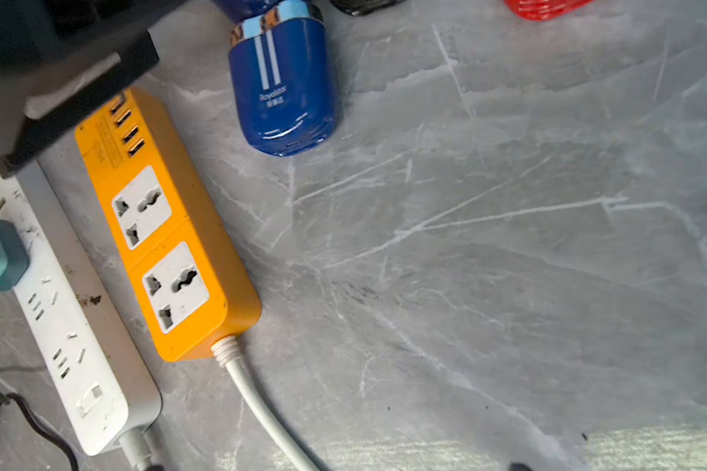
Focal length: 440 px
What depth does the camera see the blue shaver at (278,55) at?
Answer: Roughly 221 millimeters.
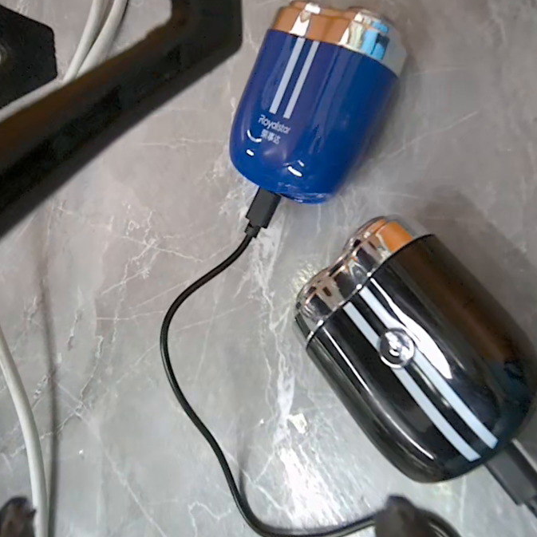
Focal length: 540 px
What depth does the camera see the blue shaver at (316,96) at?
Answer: Roughly 195 millimeters.
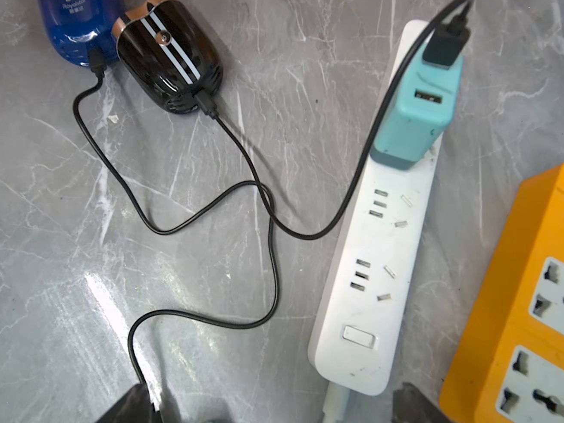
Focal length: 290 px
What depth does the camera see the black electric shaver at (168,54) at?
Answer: Roughly 184 millimeters.
